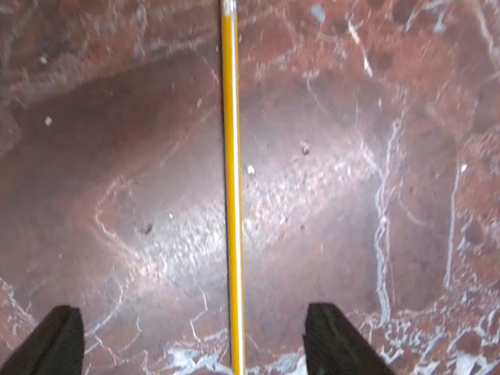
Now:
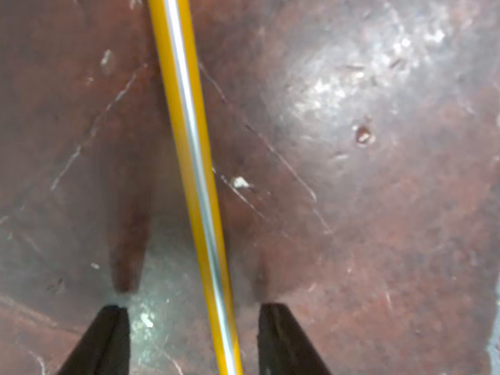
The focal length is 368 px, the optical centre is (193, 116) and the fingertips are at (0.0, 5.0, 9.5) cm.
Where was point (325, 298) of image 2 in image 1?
[291, 246]
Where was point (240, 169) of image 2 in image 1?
[251, 162]
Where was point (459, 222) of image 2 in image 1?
[351, 202]
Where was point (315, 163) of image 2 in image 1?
[284, 162]
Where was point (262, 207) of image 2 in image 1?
[260, 185]
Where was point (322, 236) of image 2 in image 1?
[288, 205]
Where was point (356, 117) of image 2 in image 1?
[302, 140]
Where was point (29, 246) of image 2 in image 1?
[138, 200]
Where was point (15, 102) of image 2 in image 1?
[155, 119]
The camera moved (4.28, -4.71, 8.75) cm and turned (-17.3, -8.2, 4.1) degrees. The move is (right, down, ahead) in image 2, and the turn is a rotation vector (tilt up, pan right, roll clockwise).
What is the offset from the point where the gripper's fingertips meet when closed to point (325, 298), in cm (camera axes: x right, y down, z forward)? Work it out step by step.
In image 1: (291, 246)
Lens distortion: small
Without the rotation = (291, 246) rotated by (17.3, 8.2, -4.1) degrees = (348, 124)
Parallax in y = 124 − 298 = -174 px
Pixels from centre = 124 − 116 = 8 px
Depth = (focal length × move down − pixels from centre × move ahead) / parallax = (368 × (-4.71) − 8 × 8.75) / (-174) = (-1733.28 − 70) / (-174) = -1803.28 / (-174) = 10.4 cm
Right of the camera ≈ 3.7 cm
Down from the camera ≈ 4.8 cm
From the fingertips = (right, down, depth) − fingertips = (3.7, 4.8, 10.4) − (0.0, 5.0, 9.5) = (3.7, -0.2, 0.9) cm
Between the fingers? maybe
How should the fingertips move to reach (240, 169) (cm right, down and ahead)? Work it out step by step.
In image 1: (251, 162)
Lens distortion: small
Without the rotation = (251, 162) rotated by (17.3, 8.2, -4.1) degrees = (307, 43)
Parallax in y = 43 − 169 = -126 px
Pixels from centre = 43 − 116 = -73 px
Depth = (focal length × move down − pixels from centre × move ahead) / parallax = (368 × (-4.71) − (-73) × 8.75) / (-126) = (-1733.28 − (-638.75)) / (-126) = -1094.53 / (-126) = 8.7 cm
Right of the camera = (x − centre x) × depth / focal length = (240 − 193) × 8.7 / 368 = 1.1 cm
Down from the camera = (y − centre y) × depth / focal length = (169 − 116) × 8.7 / 368 = 1.3 cm
From the fingertips = (right, down, depth) − fingertips = (1.1, 1.3, 8.7) − (0.0, 5.0, 9.5) = (1.1, -3.7, -0.8) cm
Between the fingers? no
